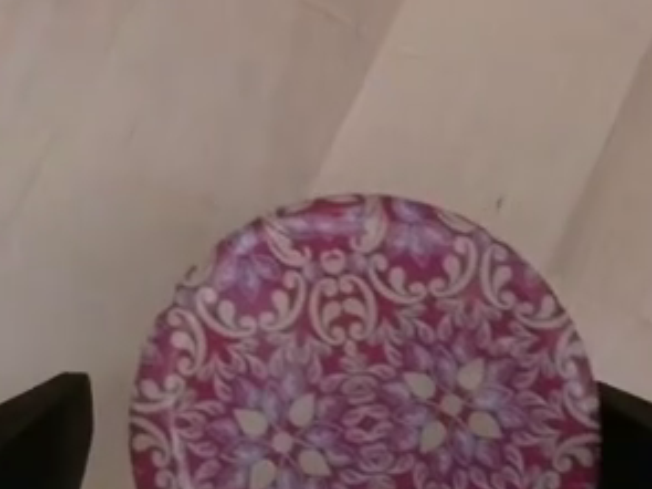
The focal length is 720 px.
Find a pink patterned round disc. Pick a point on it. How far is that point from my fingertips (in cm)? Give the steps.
Where the fingertips would meet: at (322, 407), depth ≈ 11.0 cm
Pink patterned round disc: at (365, 403), depth ≈ 8.5 cm
Forward = object depth - fingertip depth = 8.5 - 11.0 = -2.5 cm
Right of the fingertips ≈ 0.3 cm
Down from the fingertips ≈ -0.5 cm
Total distance = √(forward² + right² + down²) = √((-2.5)² + 0.3² + (-0.5)²) = 2.6 cm
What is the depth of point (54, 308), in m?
0.131
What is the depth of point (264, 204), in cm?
13.4
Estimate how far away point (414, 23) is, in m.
0.139
